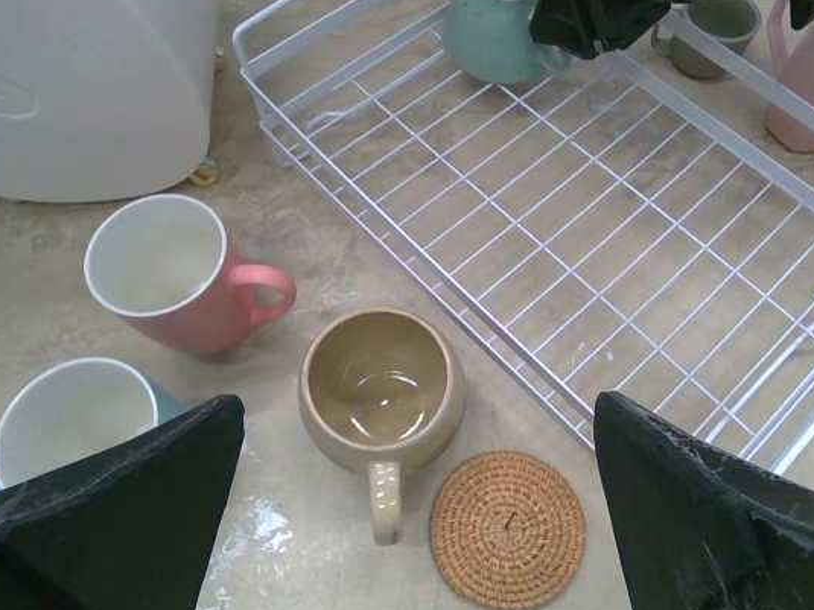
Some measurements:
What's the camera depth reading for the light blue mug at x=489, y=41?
Somewhere near 45.3 cm.
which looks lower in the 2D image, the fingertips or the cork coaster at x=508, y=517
The cork coaster at x=508, y=517 is lower in the 2D image.
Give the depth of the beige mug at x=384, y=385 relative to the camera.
Roughly 39.5 cm from the viewpoint.
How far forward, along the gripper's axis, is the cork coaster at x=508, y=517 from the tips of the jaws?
About 7.5 cm.
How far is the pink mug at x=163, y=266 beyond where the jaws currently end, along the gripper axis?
Still 20.1 cm.
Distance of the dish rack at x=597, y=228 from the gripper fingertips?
Around 36.0 cm to the dish rack at x=597, y=228.
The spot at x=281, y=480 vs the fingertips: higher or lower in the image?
In the image, the spot at x=281, y=480 appears lower than the fingertips.
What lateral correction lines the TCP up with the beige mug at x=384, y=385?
That's 3.5 cm left.
